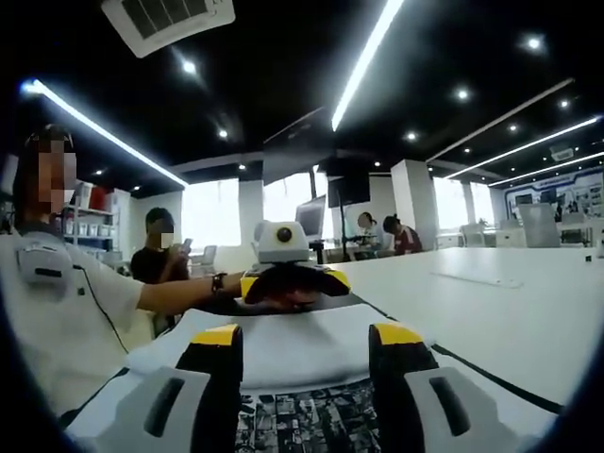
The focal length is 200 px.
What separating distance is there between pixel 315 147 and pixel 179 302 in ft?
3.124

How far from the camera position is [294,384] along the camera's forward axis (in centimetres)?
12.0

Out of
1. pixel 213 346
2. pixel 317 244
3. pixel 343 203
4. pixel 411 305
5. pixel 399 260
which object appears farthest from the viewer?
pixel 343 203

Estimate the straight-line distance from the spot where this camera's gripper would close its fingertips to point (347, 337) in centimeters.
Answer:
10.6

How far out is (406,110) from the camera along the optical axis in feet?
8.219

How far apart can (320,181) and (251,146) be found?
2047mm

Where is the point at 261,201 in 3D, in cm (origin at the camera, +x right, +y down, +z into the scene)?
(-106.6, -81.4, 480.4)

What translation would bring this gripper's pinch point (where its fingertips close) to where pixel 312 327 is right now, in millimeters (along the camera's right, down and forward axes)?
(-1, 68, 114)

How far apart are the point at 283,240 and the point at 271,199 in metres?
4.697

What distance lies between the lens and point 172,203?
4.399 m

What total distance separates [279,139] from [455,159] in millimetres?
4911

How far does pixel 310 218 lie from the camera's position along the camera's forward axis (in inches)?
45.29

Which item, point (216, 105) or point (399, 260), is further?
point (216, 105)

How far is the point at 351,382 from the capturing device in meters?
0.115

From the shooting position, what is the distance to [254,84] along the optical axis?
1995 mm

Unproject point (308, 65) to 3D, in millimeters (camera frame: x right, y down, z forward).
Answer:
(37, -2033, 1757)

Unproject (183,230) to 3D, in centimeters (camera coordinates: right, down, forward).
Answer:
(-310.0, -9.4, 441.5)

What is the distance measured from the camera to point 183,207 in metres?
4.468

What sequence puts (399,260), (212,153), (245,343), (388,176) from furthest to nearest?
(388,176) > (212,153) > (399,260) > (245,343)

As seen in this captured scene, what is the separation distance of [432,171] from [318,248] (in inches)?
194.44

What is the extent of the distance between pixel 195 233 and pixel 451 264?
512.6cm

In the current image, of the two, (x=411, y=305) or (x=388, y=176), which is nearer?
(x=411, y=305)

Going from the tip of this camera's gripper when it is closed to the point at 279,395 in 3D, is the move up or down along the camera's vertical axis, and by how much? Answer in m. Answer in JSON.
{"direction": "down", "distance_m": 0.058}

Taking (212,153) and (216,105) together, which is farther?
(212,153)

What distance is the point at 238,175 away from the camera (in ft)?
15.309

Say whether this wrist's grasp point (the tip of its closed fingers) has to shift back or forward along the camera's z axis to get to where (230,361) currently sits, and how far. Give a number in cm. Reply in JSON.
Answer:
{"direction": "back", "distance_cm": 5.8}

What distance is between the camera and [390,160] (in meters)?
4.237
